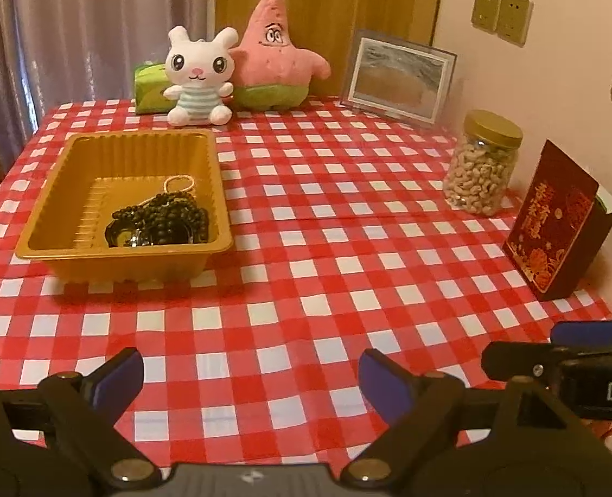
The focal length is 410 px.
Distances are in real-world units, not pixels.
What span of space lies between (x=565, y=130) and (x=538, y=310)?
0.309 meters

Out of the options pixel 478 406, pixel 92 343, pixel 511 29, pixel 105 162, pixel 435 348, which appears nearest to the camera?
pixel 478 406

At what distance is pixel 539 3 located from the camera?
1.718ft

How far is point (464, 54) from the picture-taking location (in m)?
0.769

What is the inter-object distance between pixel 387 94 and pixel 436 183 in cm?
28.1

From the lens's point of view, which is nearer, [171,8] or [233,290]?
[233,290]

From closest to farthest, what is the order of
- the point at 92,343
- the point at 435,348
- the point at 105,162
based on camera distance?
the point at 92,343 → the point at 435,348 → the point at 105,162

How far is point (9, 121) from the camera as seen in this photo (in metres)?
1.428

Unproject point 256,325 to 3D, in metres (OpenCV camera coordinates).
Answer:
(-0.047, 0.076, 0.390)

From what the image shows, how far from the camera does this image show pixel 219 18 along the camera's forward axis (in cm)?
74.3

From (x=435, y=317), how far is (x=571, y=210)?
211 millimetres

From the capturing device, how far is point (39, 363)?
30.5cm

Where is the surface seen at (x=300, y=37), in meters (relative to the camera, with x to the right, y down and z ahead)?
(0.000, -0.466, 0.812)

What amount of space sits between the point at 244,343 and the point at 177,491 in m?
0.326

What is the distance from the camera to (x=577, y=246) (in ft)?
1.337

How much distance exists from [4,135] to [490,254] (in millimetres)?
1979

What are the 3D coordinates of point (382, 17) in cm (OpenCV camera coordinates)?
(19.2, -52.8, 81.6)

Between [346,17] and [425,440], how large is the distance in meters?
0.920

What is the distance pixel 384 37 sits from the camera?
2.550ft

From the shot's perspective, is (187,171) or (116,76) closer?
(187,171)

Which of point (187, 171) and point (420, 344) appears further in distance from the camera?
point (187, 171)

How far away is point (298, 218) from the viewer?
0.532 m

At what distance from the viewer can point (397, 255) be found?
0.498 m
